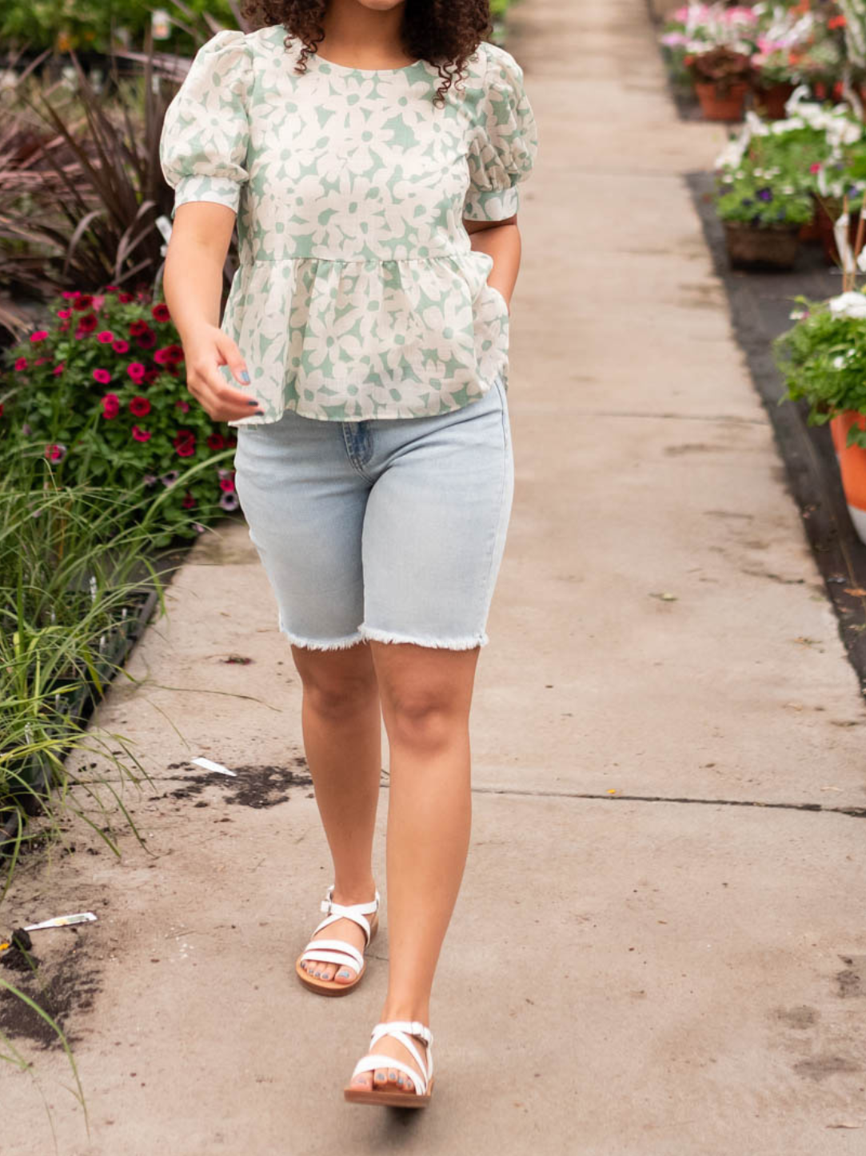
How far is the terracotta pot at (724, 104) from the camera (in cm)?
986.7
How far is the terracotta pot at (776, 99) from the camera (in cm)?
942.2
